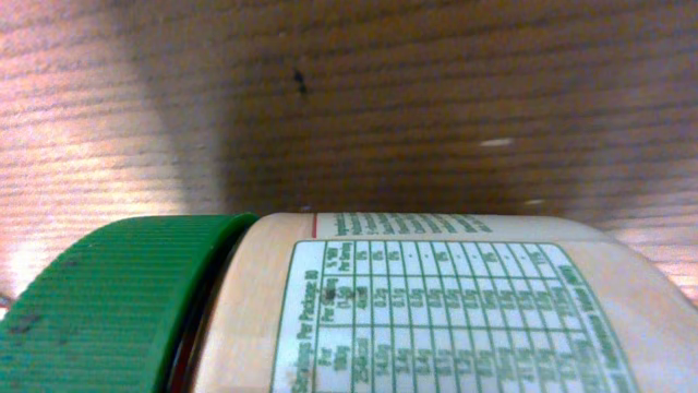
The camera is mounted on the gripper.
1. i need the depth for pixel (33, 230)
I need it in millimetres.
roughly 108 millimetres
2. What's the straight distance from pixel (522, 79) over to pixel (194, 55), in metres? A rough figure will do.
roughly 0.06 metres
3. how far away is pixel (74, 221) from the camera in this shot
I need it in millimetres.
roughly 101 millimetres
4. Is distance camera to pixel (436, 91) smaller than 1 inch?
no
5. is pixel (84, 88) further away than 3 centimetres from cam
yes
